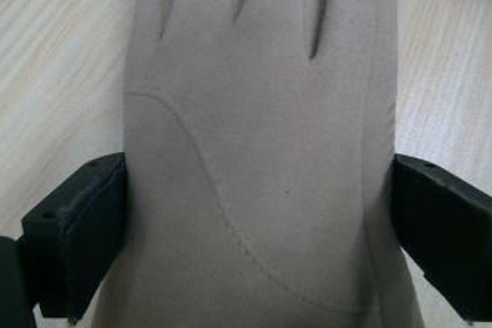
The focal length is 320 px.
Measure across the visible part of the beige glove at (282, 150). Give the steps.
Physical span ≈ 7.8 cm
Edge pixels: (126, 150), (392, 150)
Span in the image = 392 - 126 = 266 px
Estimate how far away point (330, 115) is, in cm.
9.4
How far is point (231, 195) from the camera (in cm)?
8.6
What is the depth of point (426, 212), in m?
0.076
